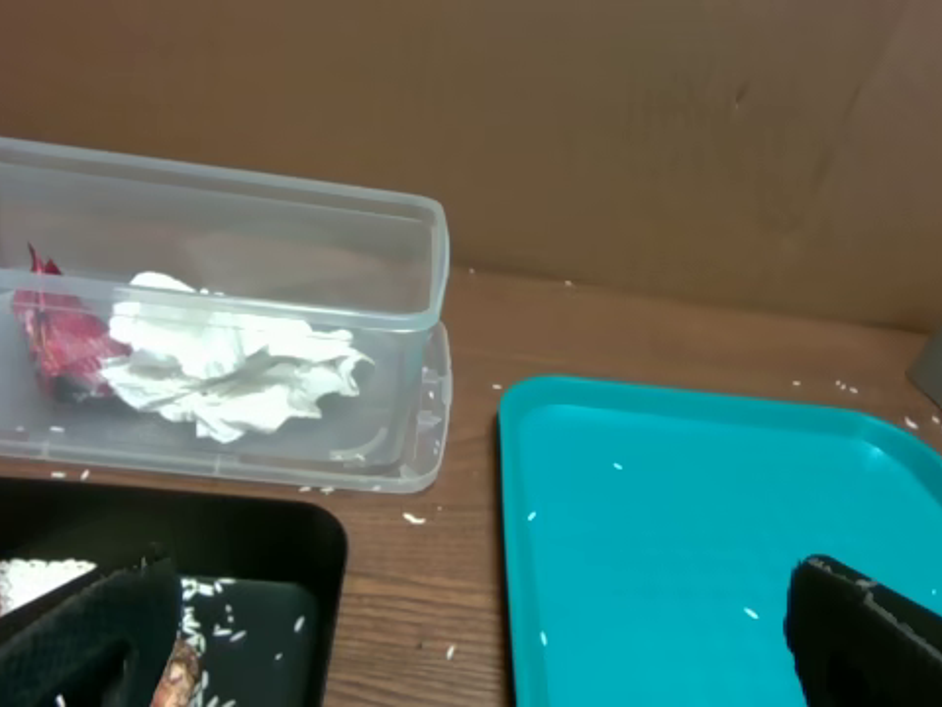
What's the end-to-end length of the white tissue located at (230,372)?
(a) 254 millimeters
(b) 128 millimeters
(c) 507 millimeters
(d) 1009 millimeters
b
How far back from the lens is the red wrapper located at (73,344)?
(a) 86 millimeters
(b) 163 millimeters
(c) 310 millimeters
c
